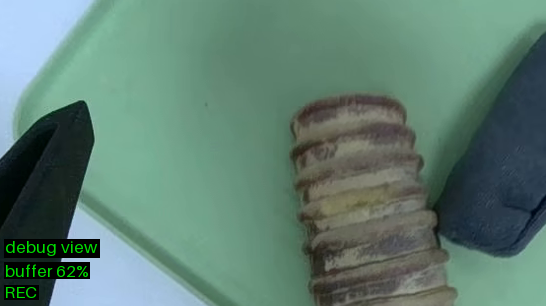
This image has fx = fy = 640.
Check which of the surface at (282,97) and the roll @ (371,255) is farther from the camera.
the surface at (282,97)
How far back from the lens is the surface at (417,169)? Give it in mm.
318 millimeters
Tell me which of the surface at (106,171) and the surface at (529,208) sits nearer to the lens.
the surface at (529,208)
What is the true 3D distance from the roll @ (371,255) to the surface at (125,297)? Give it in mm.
141 millimeters
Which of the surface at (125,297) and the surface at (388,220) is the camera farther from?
the surface at (125,297)
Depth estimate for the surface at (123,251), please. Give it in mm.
358 millimeters
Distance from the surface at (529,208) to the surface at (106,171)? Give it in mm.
226 millimeters
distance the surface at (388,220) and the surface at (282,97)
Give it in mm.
102 millimeters
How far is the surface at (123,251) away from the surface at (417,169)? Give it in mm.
167 millimeters
